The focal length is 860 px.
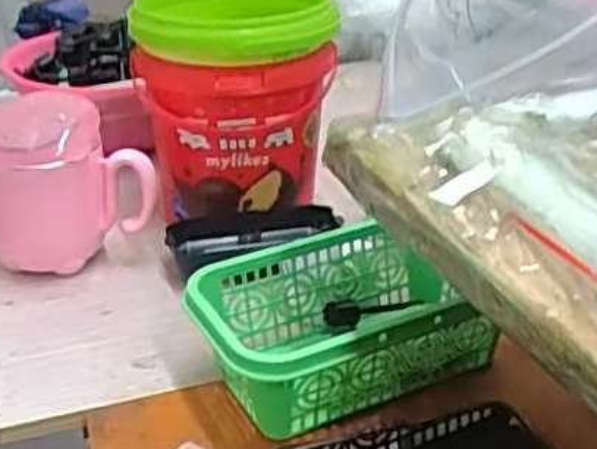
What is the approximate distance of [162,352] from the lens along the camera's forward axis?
0.472 m

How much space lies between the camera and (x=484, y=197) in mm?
312

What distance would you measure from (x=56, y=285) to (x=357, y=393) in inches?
8.58

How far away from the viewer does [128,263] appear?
555mm

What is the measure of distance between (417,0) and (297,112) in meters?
0.106

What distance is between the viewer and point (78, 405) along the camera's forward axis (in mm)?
429

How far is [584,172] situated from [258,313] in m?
0.201

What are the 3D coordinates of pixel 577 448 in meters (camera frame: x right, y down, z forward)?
(0.126, 0.101, 0.400)

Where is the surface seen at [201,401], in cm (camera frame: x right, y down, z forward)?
(-4.9, 9.0, 43.4)

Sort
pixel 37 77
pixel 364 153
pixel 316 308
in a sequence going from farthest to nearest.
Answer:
1. pixel 37 77
2. pixel 316 308
3. pixel 364 153

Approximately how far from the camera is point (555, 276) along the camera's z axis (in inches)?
10.62

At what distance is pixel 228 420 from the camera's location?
415 mm

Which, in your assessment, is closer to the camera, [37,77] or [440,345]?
[440,345]

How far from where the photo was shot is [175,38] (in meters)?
0.517

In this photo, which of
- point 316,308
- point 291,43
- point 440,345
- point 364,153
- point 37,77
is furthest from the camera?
point 37,77

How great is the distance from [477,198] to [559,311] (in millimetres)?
69

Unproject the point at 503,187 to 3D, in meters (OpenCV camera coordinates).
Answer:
(0.072, -0.013, 0.309)

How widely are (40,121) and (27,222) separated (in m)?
0.109

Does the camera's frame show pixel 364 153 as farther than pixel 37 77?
No

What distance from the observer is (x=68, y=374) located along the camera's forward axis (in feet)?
1.500

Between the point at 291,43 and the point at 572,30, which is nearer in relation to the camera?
the point at 572,30

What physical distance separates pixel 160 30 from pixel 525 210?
305mm

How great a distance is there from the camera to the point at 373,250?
0.480 metres
